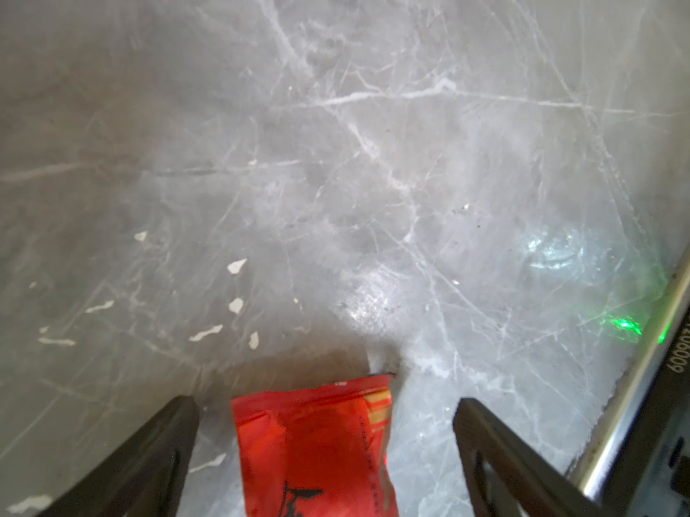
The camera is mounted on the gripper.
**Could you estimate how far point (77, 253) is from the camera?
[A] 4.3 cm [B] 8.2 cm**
B

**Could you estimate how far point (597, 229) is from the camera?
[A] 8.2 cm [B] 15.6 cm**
B

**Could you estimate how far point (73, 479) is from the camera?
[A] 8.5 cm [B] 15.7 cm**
A

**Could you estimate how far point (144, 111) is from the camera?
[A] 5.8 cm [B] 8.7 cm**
B

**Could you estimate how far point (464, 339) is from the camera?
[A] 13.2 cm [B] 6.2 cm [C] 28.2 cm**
A

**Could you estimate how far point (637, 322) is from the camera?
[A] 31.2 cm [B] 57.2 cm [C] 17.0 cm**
C

